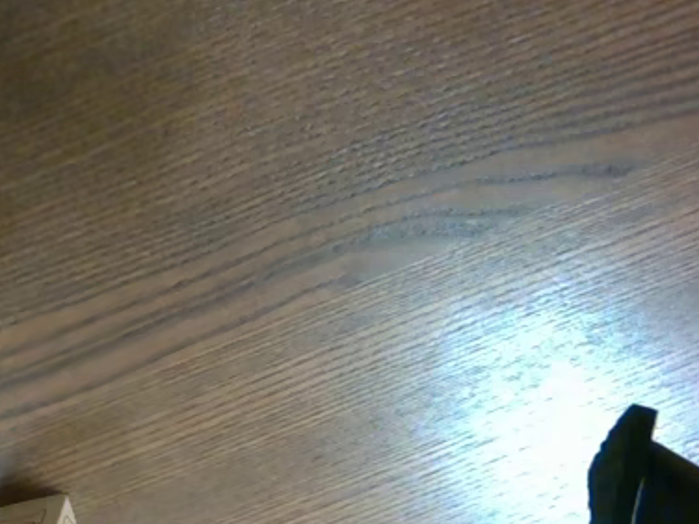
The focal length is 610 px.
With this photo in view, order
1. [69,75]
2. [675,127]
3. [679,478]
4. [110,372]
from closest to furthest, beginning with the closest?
1. [679,478]
2. [69,75]
3. [110,372]
4. [675,127]

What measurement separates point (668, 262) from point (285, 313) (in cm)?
13.2

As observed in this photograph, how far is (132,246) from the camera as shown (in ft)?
0.581

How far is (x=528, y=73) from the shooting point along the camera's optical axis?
19.7cm

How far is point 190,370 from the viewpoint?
7.49 inches

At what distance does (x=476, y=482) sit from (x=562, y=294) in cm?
7.3

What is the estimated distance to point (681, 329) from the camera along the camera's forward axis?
231mm

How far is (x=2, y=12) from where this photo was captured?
0.154m

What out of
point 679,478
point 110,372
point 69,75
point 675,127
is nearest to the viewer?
point 679,478

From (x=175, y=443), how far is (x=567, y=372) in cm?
13.7

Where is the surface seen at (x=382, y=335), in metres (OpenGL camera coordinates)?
(0.010, -0.024, -0.204)

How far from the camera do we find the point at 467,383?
0.708ft

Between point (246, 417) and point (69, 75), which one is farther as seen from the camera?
point (246, 417)

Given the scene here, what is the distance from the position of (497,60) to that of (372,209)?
59 millimetres

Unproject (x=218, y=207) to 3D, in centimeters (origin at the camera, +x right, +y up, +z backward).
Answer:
(-4.0, 1.7, -18.1)

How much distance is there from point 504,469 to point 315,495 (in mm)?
69

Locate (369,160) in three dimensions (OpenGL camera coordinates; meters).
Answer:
(0.005, 0.031, -0.190)

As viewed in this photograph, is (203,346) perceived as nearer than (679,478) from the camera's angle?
No

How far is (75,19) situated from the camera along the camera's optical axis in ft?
0.524

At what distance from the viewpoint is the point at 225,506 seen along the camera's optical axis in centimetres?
20.4

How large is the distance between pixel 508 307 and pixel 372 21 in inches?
4.04

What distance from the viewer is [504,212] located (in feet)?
0.672

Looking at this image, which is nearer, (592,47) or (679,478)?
(679,478)
